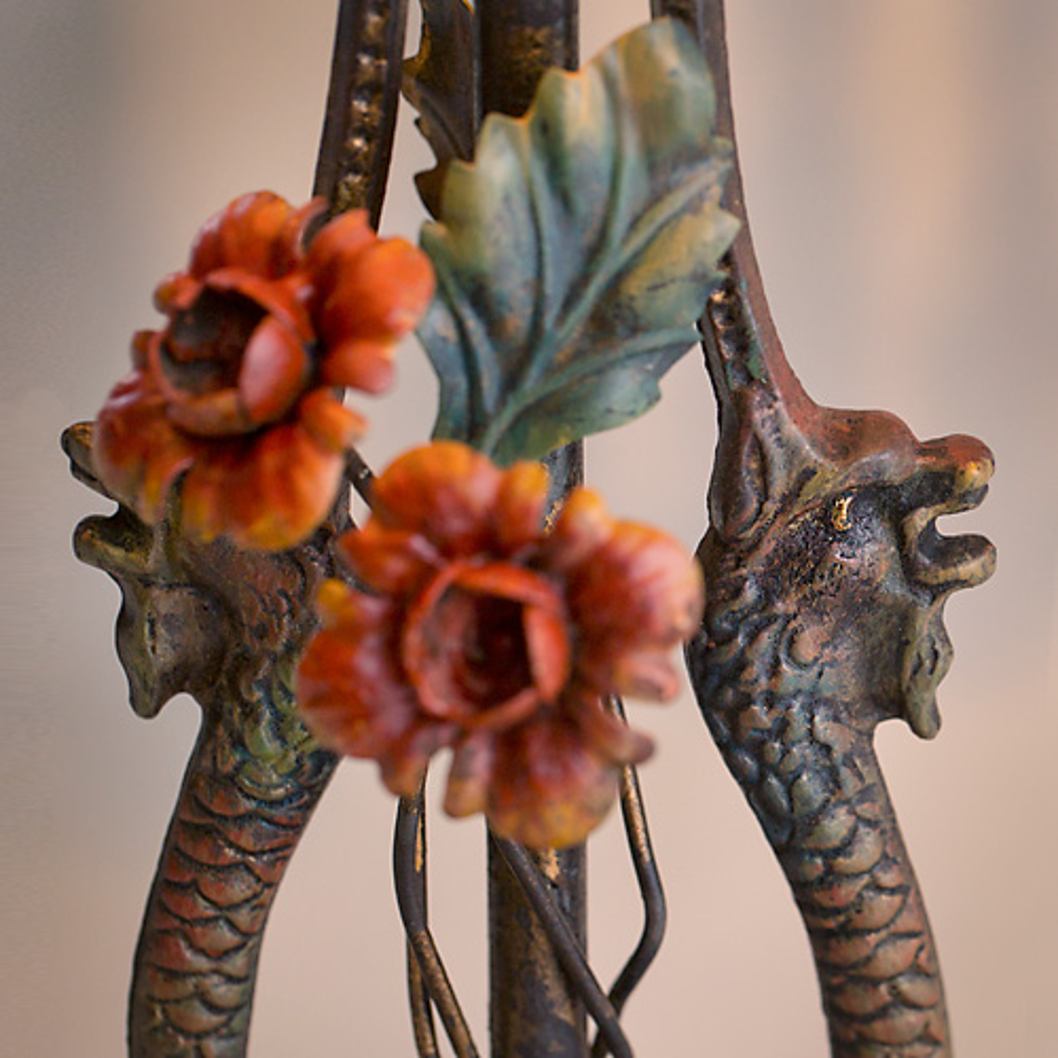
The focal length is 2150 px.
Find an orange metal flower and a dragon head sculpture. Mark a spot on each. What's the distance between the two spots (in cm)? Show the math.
Orange metal flower: at (498, 642), depth ≈ 28.4 cm
Dragon head sculpture: at (836, 544), depth ≈ 38.5 cm
Offset in the image plane ≈ 6.0 cm
Depth offset = 38.5 - 28.4 = 10.1 cm
Straight-line distance = √(offset in the image plane² + depth offset²) = √(6.0² + 10.1²) = 11.7 cm
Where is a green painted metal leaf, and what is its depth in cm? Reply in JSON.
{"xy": [576, 248], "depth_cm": 31.8}
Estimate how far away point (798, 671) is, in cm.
38.9
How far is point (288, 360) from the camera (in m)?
0.28
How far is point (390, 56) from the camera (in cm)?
35.4
